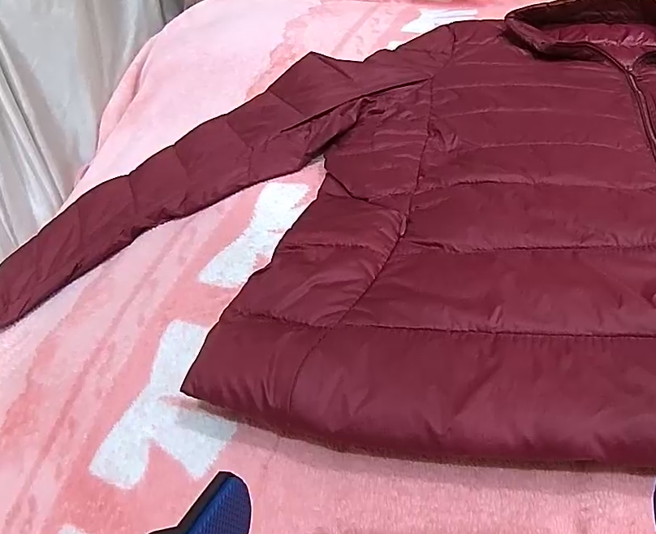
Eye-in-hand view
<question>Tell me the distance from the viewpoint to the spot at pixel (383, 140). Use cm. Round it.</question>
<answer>40 cm</answer>
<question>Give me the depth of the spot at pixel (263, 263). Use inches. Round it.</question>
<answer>14 in</answer>
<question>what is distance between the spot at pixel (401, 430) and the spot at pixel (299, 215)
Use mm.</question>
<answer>198 mm</answer>
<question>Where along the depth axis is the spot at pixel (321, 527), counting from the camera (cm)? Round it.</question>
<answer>20 cm</answer>
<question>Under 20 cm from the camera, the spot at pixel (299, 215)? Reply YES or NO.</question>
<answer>NO</answer>
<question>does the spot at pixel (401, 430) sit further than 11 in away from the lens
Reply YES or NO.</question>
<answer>NO</answer>
